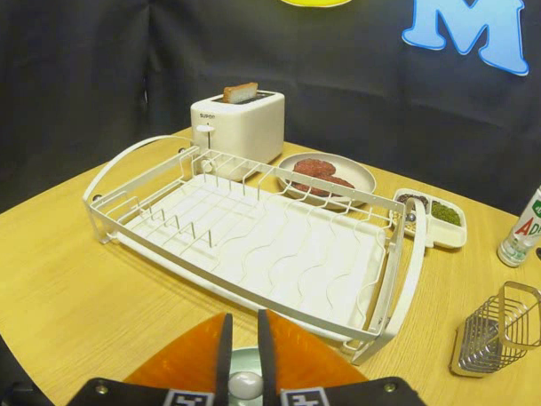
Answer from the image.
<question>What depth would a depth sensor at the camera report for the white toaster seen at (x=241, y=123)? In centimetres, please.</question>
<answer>47.7 centimeters.</answer>
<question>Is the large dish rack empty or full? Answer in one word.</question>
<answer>Empty</answer>
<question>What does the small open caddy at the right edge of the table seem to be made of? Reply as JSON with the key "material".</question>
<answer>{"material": "metal wire"}</answer>
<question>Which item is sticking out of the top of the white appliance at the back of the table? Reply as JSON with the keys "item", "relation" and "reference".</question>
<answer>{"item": "slice of bread", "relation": "in", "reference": "toaster"}</answer>
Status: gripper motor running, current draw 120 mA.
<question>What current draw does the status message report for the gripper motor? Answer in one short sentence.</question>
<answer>The gripper motor is drawing 120 mA.</answer>
